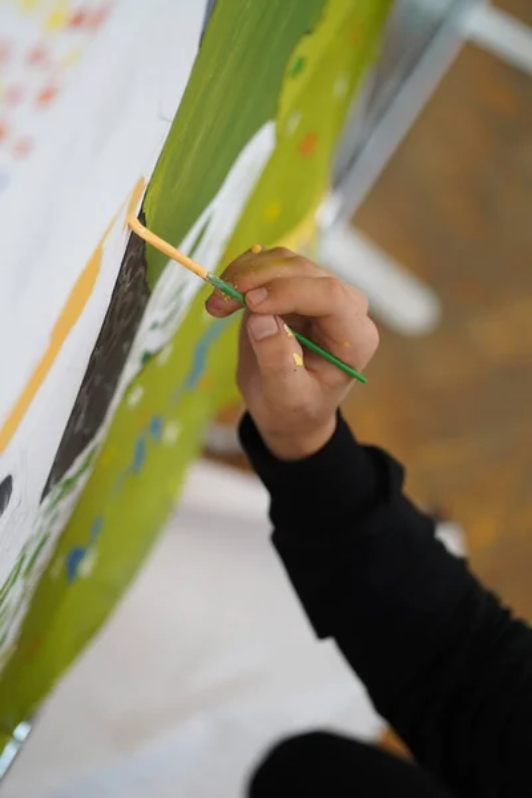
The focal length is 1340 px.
**From this vantage point, how far off is the paintbrush at [229, 287]? Answer in centimeters.**
~77.0cm.

**From this vantage point, how far off is the spot at pixel [387, 571]? Answer in centimeters.**
~99.9cm.

**From this vantage point, how far off is the spot at pixel [523, 641]? Answer in centimeters.**
~102.4cm.

**From this vantage point, how far off is the spot at pixel [351, 599]? Answer in centimeters.**
~100.2cm.

